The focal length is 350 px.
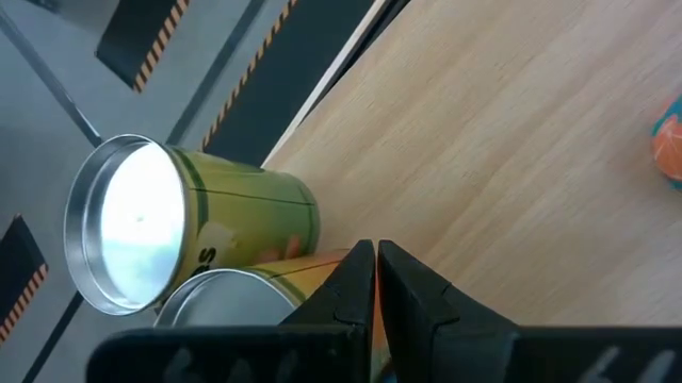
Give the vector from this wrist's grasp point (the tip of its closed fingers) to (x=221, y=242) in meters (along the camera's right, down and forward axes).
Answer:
(-0.057, -0.001, 0.022)

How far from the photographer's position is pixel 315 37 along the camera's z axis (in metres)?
1.345

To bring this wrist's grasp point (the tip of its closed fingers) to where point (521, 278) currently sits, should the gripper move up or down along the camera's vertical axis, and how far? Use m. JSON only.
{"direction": "down", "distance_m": 0.020}

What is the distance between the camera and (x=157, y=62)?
1717 millimetres

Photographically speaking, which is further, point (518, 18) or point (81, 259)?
point (518, 18)

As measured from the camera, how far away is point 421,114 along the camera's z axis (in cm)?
18.7

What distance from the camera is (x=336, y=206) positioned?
20.2cm

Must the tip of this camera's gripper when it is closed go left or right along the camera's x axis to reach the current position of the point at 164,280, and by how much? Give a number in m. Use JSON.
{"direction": "left", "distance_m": 0.072}

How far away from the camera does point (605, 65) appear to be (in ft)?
0.510

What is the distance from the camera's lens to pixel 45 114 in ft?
6.907

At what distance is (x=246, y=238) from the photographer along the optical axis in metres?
0.145

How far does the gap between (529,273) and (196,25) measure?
1864 mm

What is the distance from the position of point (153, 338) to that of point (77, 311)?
7.795 feet

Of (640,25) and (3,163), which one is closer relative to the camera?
(640,25)

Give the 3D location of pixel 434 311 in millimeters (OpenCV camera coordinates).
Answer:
(16, 21, 62)

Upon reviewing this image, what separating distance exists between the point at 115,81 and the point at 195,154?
2.155 metres

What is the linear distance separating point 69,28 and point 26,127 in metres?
0.702

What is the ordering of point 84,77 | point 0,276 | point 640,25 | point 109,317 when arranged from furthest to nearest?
point 0,276 > point 84,77 > point 109,317 > point 640,25

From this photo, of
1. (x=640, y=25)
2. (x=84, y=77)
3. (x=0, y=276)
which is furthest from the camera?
(x=0, y=276)

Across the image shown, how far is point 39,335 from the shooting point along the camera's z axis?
77.17 inches

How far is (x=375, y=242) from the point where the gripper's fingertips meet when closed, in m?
0.082

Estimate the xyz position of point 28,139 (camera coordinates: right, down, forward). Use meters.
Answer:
(-2.004, -0.350, 2.167)

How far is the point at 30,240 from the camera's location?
208.4 centimetres

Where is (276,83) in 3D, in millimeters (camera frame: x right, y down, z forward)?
(-274, -453, 1400)

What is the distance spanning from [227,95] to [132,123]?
636 millimetres

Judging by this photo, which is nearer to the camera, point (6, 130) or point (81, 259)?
point (81, 259)

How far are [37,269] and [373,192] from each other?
2627mm
